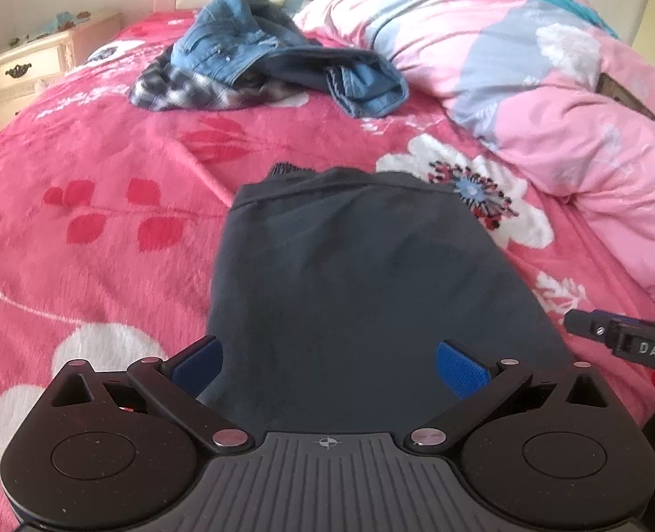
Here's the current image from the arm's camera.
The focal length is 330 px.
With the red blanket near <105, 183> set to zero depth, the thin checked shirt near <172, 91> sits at 10.2 cm.
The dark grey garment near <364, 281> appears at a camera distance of 23.9 cm.
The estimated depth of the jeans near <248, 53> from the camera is 42.3 cm.
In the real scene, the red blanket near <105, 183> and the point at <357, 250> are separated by 28.7 cm, point to point.
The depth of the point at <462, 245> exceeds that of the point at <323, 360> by 6.7 cm.
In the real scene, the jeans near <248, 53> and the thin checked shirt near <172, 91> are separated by 12.7 cm, point to point.
